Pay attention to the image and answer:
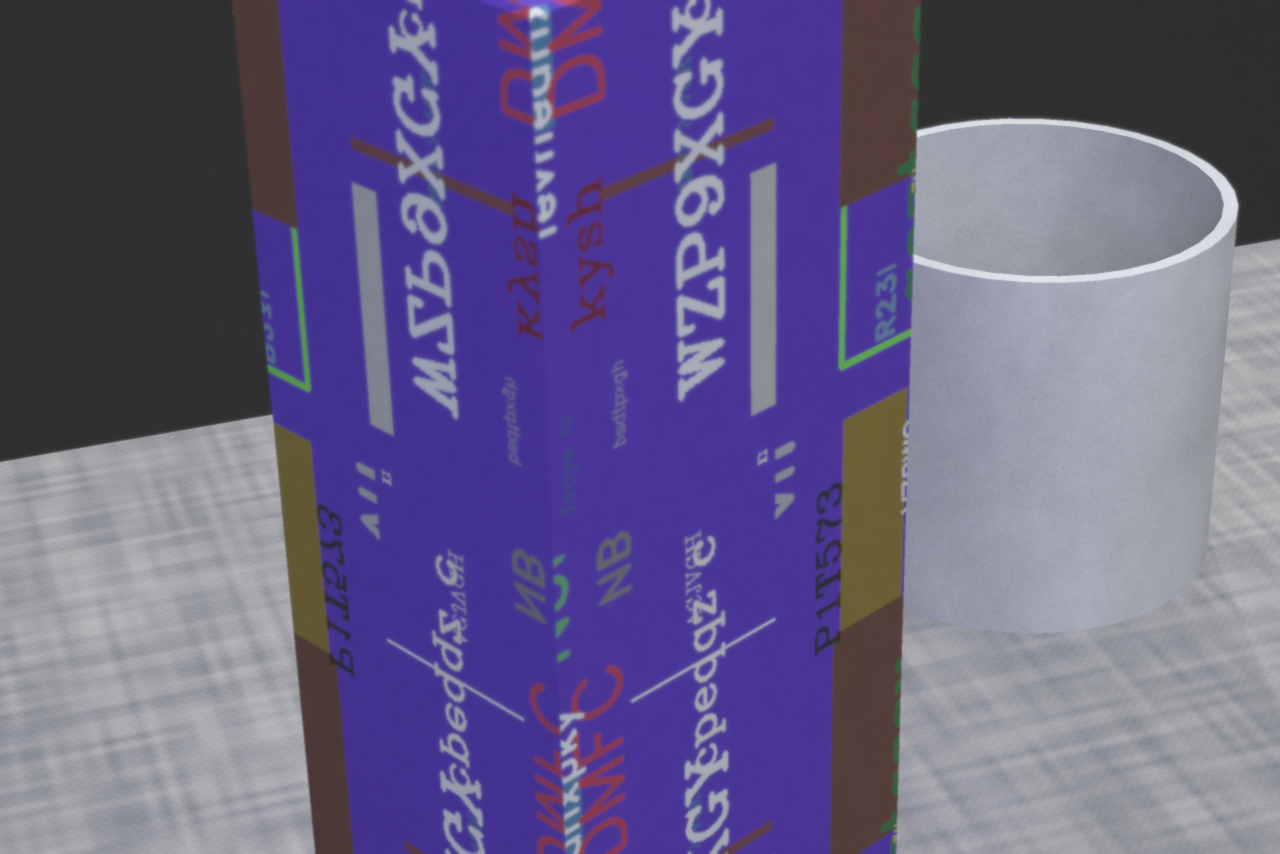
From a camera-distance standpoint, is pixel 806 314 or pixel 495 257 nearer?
pixel 495 257

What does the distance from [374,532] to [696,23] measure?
9.8 centimetres

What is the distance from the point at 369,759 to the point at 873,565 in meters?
0.087

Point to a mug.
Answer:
(1062, 372)

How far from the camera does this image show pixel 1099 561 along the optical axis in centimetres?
59.3

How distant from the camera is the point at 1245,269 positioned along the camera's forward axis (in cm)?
75.7

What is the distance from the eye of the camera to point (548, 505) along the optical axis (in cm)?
38.6

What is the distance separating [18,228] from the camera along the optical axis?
2.593m

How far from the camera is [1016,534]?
588 millimetres

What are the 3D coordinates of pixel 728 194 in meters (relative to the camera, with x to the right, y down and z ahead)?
(0.013, -0.033, 0.390)

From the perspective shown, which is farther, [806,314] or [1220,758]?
[1220,758]

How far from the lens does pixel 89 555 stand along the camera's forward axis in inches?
25.07

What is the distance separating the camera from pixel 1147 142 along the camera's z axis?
2.037ft

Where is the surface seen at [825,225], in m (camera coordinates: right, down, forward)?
(0.027, -0.030, 0.408)

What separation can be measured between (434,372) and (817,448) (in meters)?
0.066

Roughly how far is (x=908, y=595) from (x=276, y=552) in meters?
0.146

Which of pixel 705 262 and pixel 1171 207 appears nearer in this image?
pixel 705 262

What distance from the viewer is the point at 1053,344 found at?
22.27 inches
